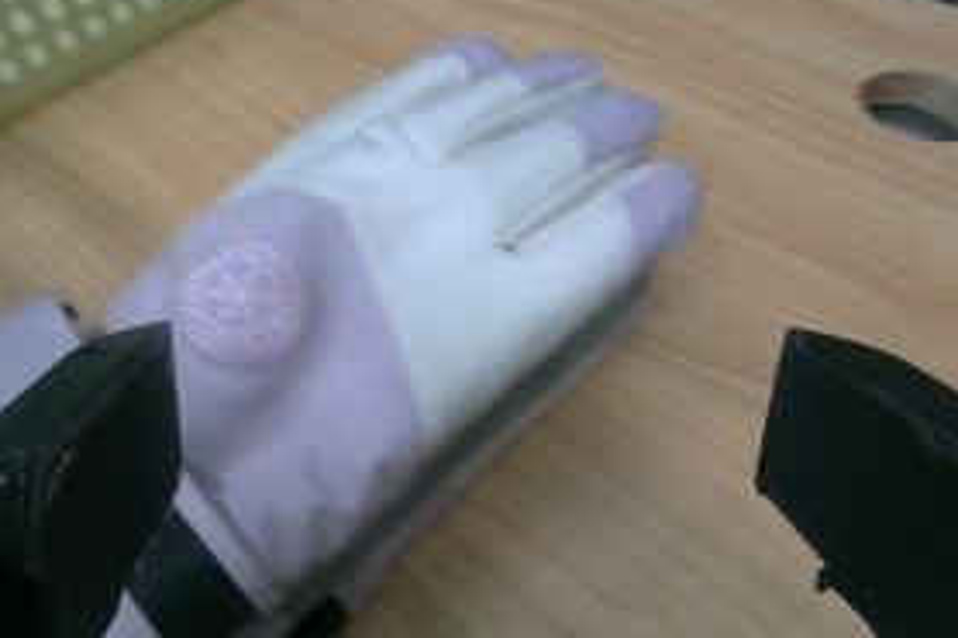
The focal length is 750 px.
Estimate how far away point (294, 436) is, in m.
0.156
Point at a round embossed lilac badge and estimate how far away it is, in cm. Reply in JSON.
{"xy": [242, 287], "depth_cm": 16.5}
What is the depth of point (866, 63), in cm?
33.3
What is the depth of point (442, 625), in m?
0.195
